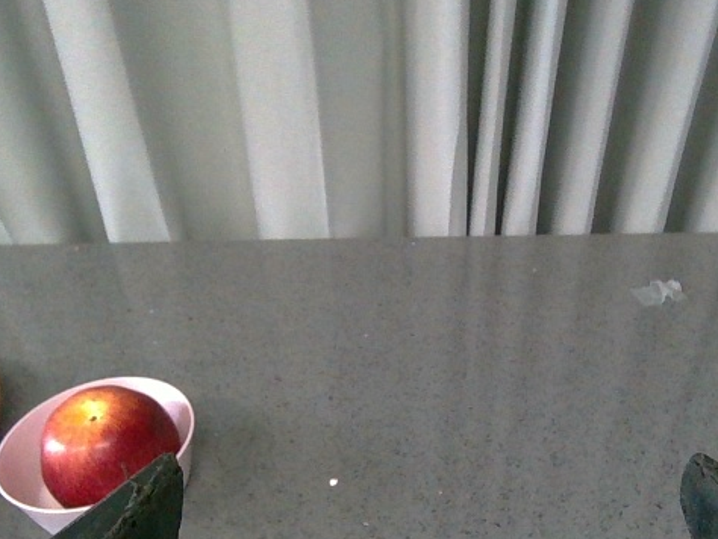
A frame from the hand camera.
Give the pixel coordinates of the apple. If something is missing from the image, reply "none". (x=106, y=442)
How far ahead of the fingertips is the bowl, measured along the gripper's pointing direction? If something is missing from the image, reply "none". 21.3 centimetres
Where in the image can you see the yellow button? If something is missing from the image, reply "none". none
